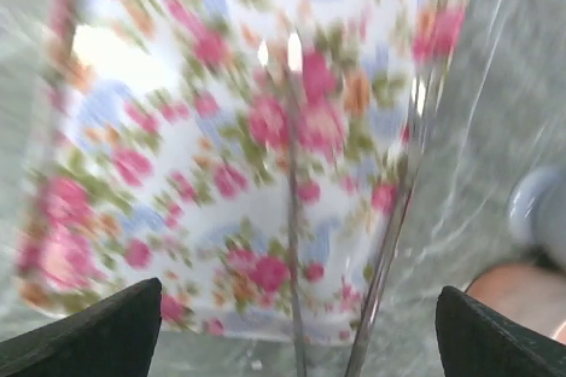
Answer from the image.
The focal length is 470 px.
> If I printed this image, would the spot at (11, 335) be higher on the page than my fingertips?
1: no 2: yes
1
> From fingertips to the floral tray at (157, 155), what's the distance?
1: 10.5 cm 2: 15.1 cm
2
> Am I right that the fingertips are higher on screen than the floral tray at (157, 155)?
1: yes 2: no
2
